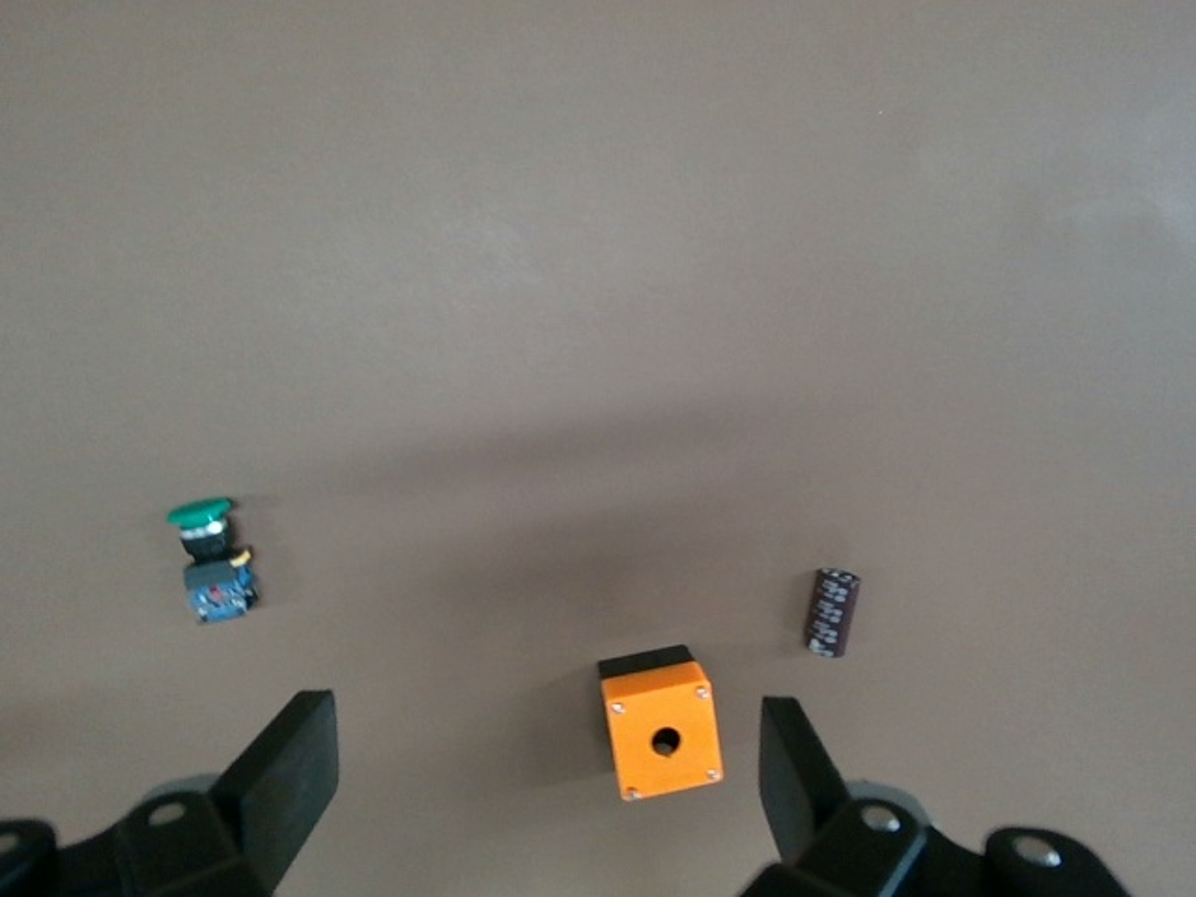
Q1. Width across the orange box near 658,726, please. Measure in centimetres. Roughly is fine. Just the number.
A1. 8

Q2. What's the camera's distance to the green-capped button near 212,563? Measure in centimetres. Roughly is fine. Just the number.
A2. 48

